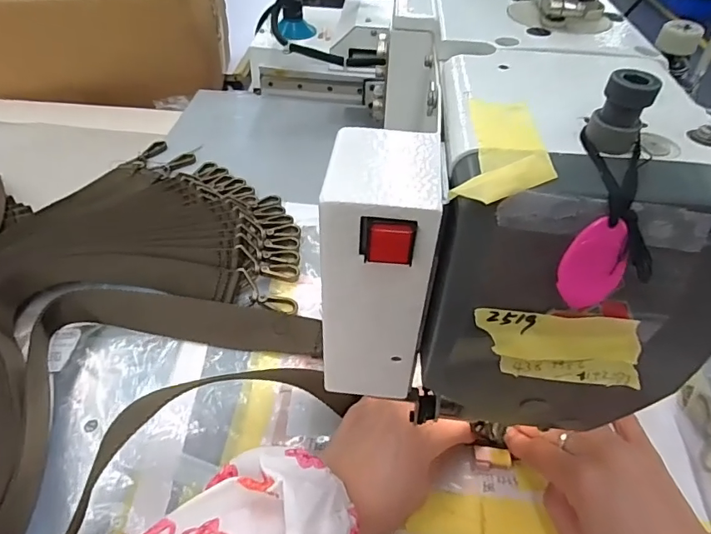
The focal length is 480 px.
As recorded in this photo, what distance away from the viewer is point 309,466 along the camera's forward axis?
0.28 metres

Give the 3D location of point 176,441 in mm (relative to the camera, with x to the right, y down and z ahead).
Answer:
(-128, 124, 346)

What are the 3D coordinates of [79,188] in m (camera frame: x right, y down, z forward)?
(-0.316, -0.090, 0.538)

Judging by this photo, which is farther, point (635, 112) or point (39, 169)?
point (39, 169)

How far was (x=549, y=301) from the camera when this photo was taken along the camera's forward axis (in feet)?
0.59

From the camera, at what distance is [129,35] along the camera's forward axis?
26.92 inches

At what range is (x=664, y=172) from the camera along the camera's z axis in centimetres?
16.2

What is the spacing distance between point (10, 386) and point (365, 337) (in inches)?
11.09

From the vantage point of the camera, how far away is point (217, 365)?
39.2 cm

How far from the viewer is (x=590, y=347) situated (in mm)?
193

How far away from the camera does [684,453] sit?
0.36 m

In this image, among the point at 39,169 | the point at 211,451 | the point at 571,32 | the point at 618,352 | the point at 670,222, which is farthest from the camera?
the point at 39,169

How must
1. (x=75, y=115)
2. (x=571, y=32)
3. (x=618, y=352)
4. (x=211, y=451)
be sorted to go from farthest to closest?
(x=75, y=115) → (x=211, y=451) → (x=571, y=32) → (x=618, y=352)

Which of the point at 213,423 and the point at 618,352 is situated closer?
the point at 618,352

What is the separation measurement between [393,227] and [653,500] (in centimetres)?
23.2

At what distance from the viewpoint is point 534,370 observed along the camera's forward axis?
20.3 cm

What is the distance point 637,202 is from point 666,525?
0.21 meters

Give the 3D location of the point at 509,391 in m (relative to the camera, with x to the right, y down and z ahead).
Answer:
(0.072, 0.058, 0.230)

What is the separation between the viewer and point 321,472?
0.28 meters

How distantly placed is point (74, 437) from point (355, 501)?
0.21 m

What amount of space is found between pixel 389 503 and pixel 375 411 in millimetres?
57

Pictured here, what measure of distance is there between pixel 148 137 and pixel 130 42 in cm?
18.0

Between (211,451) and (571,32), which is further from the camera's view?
(211,451)
